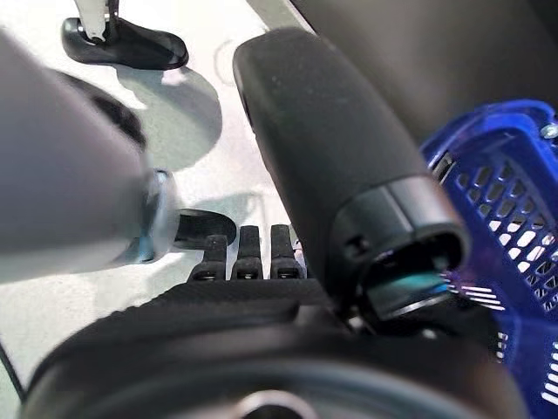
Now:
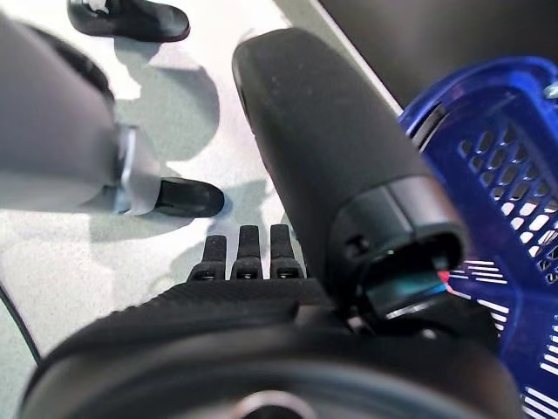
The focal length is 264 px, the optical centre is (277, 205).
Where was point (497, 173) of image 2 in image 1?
[494, 205]
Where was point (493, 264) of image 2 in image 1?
[490, 290]
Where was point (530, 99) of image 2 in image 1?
[529, 139]
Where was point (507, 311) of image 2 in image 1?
[506, 337]
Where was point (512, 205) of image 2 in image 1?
[509, 236]
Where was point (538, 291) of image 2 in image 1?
[536, 318]
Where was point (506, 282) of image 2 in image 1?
[503, 308]
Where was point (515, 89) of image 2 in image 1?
[514, 130]
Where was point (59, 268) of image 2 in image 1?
[48, 304]
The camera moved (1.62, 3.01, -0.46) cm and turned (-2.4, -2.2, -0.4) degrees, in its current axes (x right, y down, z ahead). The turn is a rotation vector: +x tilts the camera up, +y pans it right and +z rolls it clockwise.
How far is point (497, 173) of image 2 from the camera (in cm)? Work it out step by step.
Match in image 1: (494, 205)
Lens distortion: small
Corrected for the turn = (494, 205) rotated by (2.4, 2.2, 0.4) degrees = (512, 195)
Shift in y = 195 − 173 = 22 px
Pixels from centre = 195 − 205 = -10 px
Depth = (focal length × move down − pixels from centre × move ahead) ÷ shift = (264 × 3.01 − (-10) × (-0.46)) ÷ 22 = (794.64 − 4.6) ÷ 22 = 790.04 ÷ 22 = 35.9 cm
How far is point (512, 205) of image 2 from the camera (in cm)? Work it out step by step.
Match in image 1: (509, 236)
Lens distortion: small
Corrected for the turn = (509, 236) rotated by (2.4, 2.2, 0.4) degrees = (526, 227)
Shift in y = 227 − 205 = 22 px
Pixels from centre = 227 − 205 = 22 px
Depth = (focal length × move down − pixels from centre × move ahead) ÷ shift = (264 × 3.01 − 22 × (-0.46)) ÷ 22 = (794.64 − (-10.12)) ÷ 22 = 804.76 ÷ 22 = 36.6 cm
